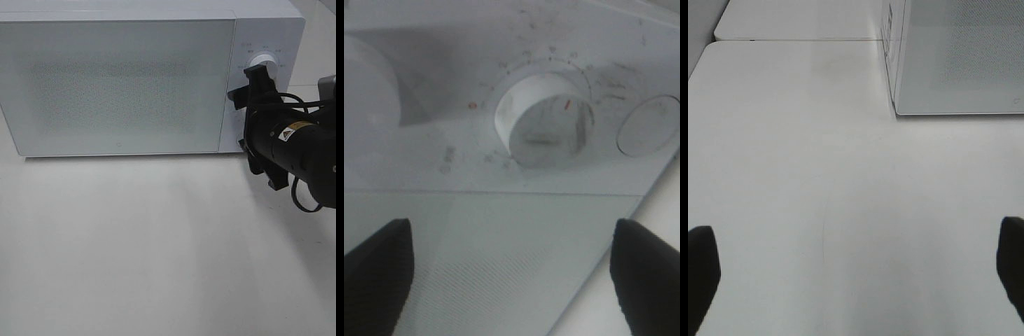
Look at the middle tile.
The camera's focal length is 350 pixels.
wrist-cam fingertip alignment to the white dial seen at (545,120) = 13 mm right, 38 mm up
forward distance from the fingertips along the gripper's axis to the white dial seen at (545,120) = 22 mm
the round button seen at (651,124) up/down from approach axis (gripper frame) = 25 mm up
the round button seen at (651,124) observed depth = 171 mm
the round button seen at (651,124) side relative to gripper (left/right) = Right
